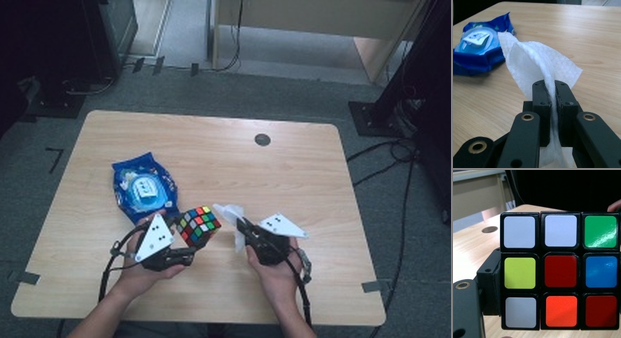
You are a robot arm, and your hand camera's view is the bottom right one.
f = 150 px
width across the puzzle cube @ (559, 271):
6.0 centimetres
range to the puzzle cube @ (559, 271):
7.7 centimetres
